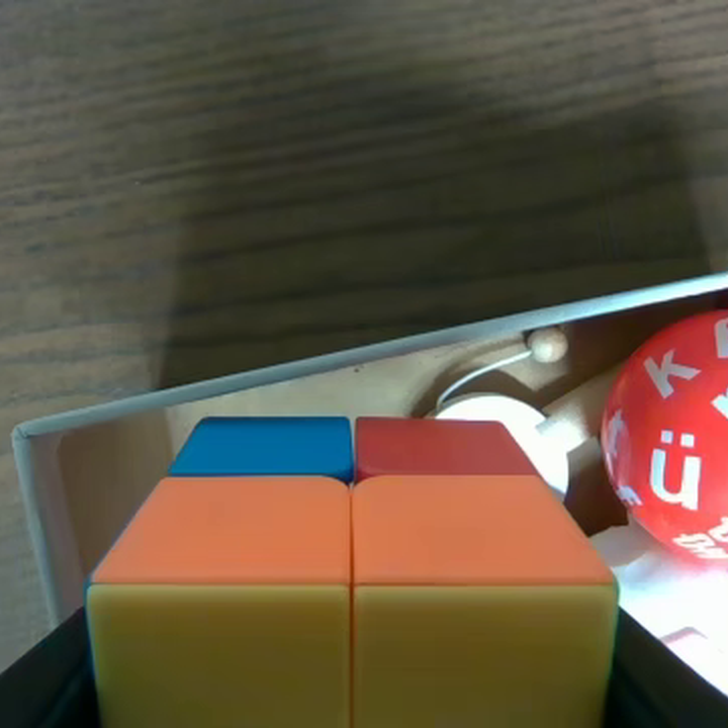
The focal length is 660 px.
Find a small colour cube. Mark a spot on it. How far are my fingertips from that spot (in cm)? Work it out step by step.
Where the fingertips would meet: pixel (336, 597), depth ≈ 9.5 cm
Small colour cube: pixel (219, 593), depth ≈ 6.7 cm
Forward = object depth - fingertip depth = 6.7 - 9.5 = -2.8 cm
Right of the fingertips ≈ -1.2 cm
Down from the fingertips ≈ -1.0 cm
Distance = √(forward² + right² + down²) = √((-2.8)² + (-1.2)² + (-1.0)²) = 3.2 cm
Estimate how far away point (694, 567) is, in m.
0.164
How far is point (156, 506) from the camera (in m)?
0.082
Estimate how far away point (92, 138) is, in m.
0.200
